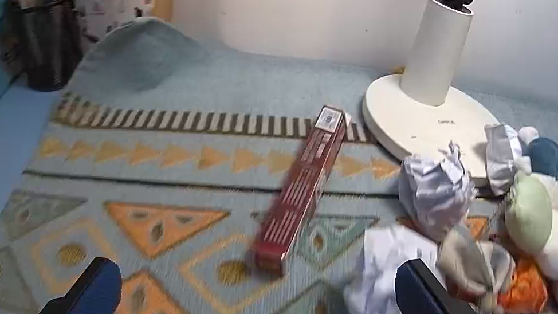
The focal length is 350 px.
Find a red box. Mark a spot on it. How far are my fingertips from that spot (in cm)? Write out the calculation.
Where the fingertips would meet: at (254, 255), depth ≈ 13.1 cm
Red box: at (305, 181), depth ≈ 22.1 cm
Ahead = object depth − fingertip depth = 22.1 − 13.1 = 9.0 cm
Right of the fingertips ≈ 3.2 cm
Down from the fingertips ≈ -2.3 cm
Distance = √(ahead² + right² + down²) = √(9.0² + 3.2² + (-2.3)²) = 9.8 cm
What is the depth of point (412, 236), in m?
0.157
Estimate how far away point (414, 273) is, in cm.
9.6
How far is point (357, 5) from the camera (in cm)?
33.6
